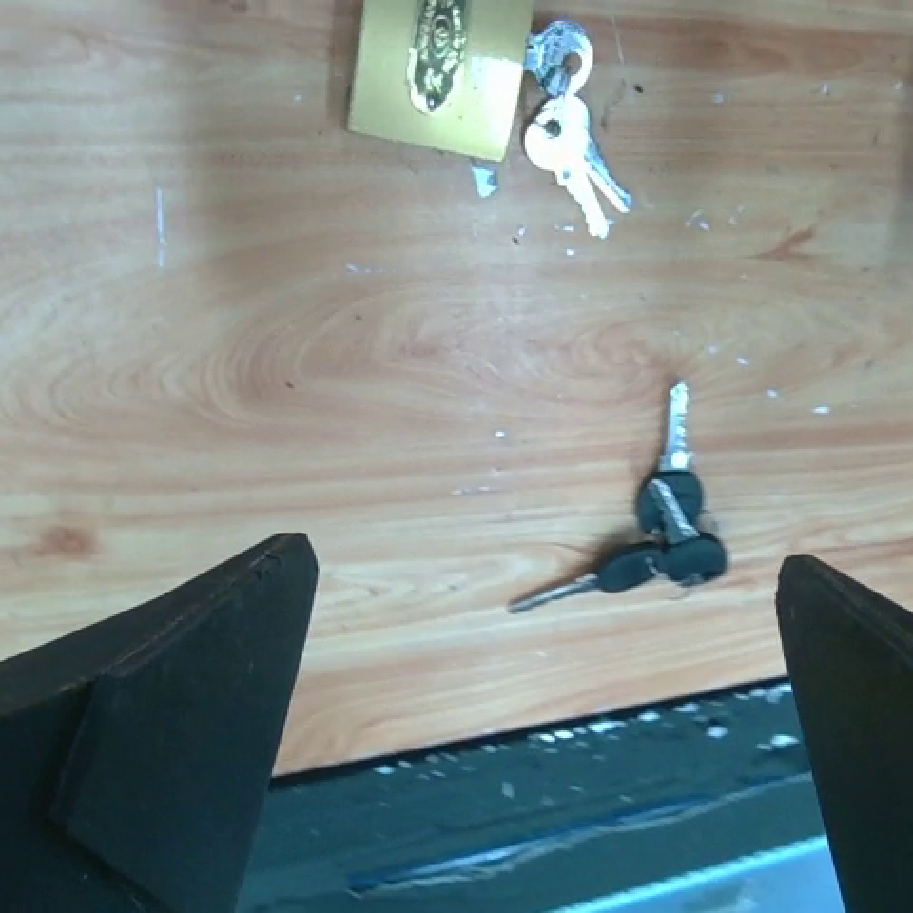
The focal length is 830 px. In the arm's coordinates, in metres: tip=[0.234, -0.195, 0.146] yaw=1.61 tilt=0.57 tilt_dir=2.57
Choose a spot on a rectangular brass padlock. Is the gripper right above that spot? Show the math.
Rectangular brass padlock: at (440, 71)
Spot straight below the gripper: (405, 358)
Error right in the picture: about 0.010 m
Error up in the picture: about 0.085 m
Picture right, in the arm's axes = (cos(yaw), sin(yaw)) = (cos(1.61), sin(1.61)) = (-0.039, 0.999)
Picture up, in the arm's axes = (-sin(yaw), cos(yaw)) = (-0.999, -0.039)
Move = error right * picture right + error up * picture up = 0.010 * (-0.039, 0.999) + 0.085 * (-0.999, -0.039) = (-0.085, 0.007) m
Goal = tip + move = (0.234, -0.195) + (-0.085, 0.007) = (0.149, -0.188) m
Distance to move = sqrt((-0.085)^2 + 0.007^2) = 0.085 m
Lined up (within 0.02 m)? 0.085 >= 0.02, so no
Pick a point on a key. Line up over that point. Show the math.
Key: at (630, 565)
Spot straight below the gripper: (405, 358)
Error right in the picture: about 0.083 m
Error up in the picture: about -0.088 m
Picture right, in the arm's axes = (cos(yaw), sin(yaw)) = (cos(1.61), sin(1.61)) = (-0.039, 0.999)
Picture up, in the arm's axes = (-sin(yaw), cos(yaw)) = (-0.999, -0.039)
Move = error right * picture right + error up * picture up = 0.083 * (-0.039, 0.999) + (-0.088) * (-0.999, -0.039) = (0.085, 0.086) m
Goal = tip + move = (0.234, -0.195) + (0.085, 0.086) = (0.319, -0.109) m
Distance to move = sqrt(0.085^2 + 0.086^2) = 0.121 m
Lined up before the move (within 0.02 m)? 0.121 >= 0.02, so no
